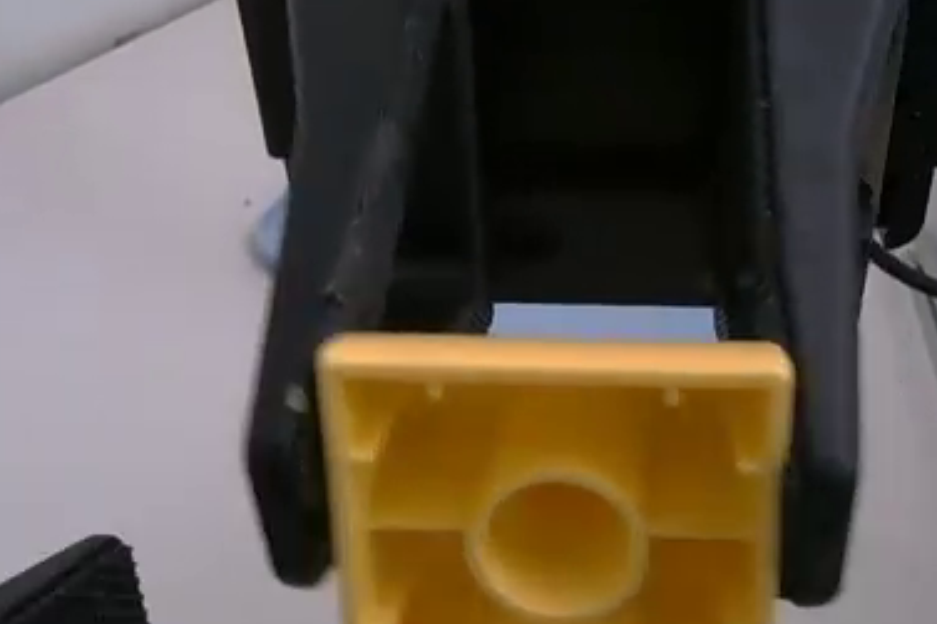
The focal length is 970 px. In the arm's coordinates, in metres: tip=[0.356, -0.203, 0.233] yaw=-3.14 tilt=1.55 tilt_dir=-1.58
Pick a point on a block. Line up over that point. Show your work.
Block: pixel (560, 582)
Spot straight below the gripper: (607, 585)
Gap right in the image: about -0.010 m
Gap up in the image: about -0.022 m
Image right, in the arm's axes = (cos(yaw), sin(yaw)) = (cos(-3.14), sin(-3.14)) = (-1.000, -0.002)
Image up, in the arm's axes = (-sin(yaw), cos(yaw)) = (0.002, -1.000)
Move = gap right * image right + gap up * image up = -0.010 * (-1.000, -0.002) + (-0.022) * (0.002, -1.000) = (0.010, 0.022) m
Target = tip + move = (0.356, -0.203) + (0.010, 0.022) = (0.366, -0.181) m
Length of the move = sqrt(0.010^2 + 0.022^2) = 0.024 m
Lined up before moving (within 0.02 m)? 0.024 >= 0.02, so no
